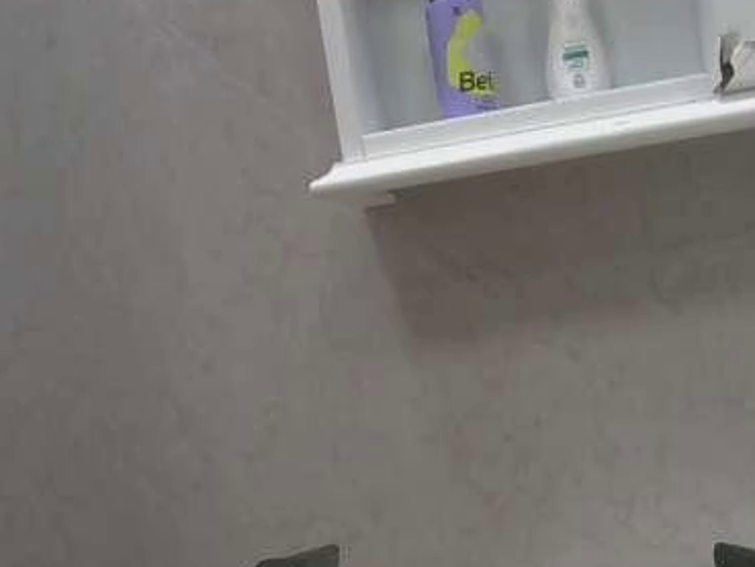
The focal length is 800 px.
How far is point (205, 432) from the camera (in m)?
0.753
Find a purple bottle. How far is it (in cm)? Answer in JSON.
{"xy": [463, 66], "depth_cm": 60.0}
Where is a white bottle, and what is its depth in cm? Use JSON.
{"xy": [575, 52], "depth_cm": 60.4}
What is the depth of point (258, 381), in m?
0.739
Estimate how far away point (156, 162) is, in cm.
72.5
